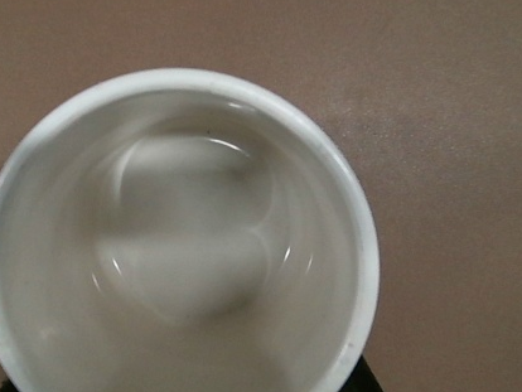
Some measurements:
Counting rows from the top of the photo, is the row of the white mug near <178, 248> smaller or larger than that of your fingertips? Smaller.
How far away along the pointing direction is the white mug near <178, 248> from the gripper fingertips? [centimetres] 3.6 cm.
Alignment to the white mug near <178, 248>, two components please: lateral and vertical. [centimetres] 0.9 cm left / 3.1 cm up.
